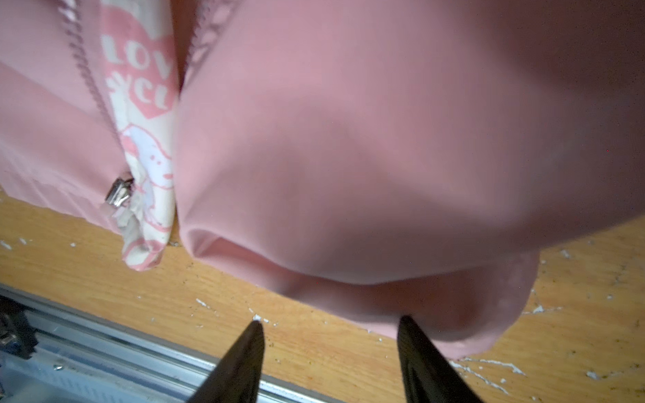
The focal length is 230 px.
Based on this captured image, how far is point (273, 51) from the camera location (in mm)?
78

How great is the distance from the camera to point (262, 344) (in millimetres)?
97

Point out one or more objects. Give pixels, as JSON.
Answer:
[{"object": "hem", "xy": [456, 317]}]

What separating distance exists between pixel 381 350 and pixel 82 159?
21.5cm

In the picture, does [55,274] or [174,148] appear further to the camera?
[55,274]

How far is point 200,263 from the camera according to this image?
16.3cm

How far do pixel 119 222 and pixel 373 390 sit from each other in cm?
20.3

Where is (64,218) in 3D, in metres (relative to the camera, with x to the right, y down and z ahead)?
(-0.193, 0.012, 0.177)

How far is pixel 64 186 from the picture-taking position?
149 millimetres

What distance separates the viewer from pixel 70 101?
0.344ft

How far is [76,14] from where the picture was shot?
0.077 meters

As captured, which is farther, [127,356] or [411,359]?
[127,356]

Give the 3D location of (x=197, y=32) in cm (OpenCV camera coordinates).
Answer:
(-4.4, -5.6, 8.3)

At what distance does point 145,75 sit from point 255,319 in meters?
0.152

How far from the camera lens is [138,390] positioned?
24.0 centimetres

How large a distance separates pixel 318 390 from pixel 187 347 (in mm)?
119

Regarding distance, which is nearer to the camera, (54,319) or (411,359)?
(411,359)

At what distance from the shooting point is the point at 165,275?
0.578ft
